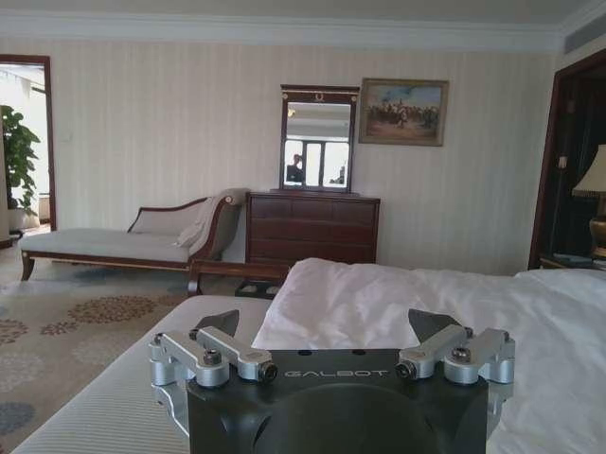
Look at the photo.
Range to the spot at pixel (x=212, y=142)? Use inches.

Around 143.2 in.

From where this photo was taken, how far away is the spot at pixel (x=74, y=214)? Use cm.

Around 376.5 cm.

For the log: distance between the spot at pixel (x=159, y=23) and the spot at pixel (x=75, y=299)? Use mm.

Around 2602 mm.

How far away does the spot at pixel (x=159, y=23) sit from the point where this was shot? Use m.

Around 3.487 m.

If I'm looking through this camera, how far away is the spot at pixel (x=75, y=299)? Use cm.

Around 279.7 cm.

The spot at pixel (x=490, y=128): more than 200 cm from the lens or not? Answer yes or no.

Yes.

